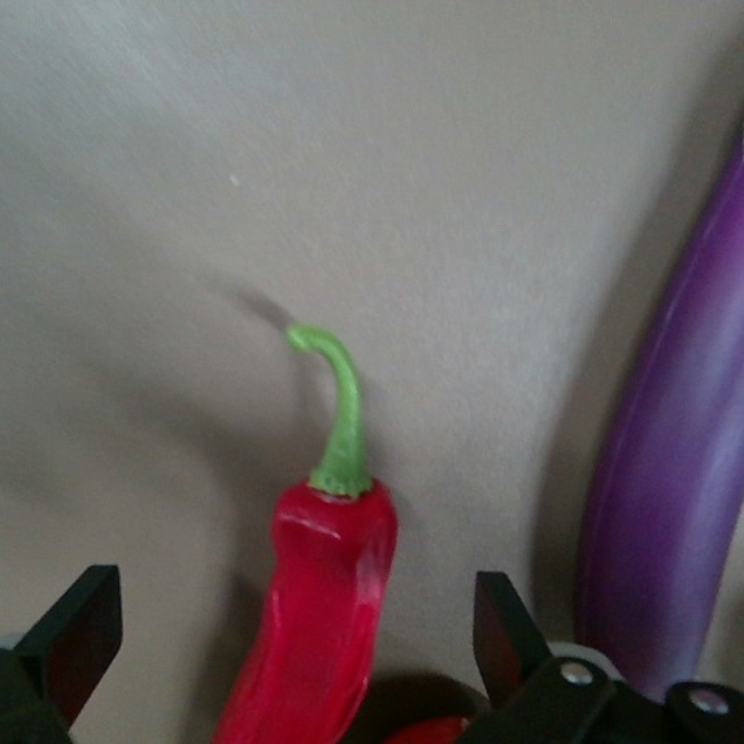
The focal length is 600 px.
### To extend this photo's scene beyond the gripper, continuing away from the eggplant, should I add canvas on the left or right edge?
left

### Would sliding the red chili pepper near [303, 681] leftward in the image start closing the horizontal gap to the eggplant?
no

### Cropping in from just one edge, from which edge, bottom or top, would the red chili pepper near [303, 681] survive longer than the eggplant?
top

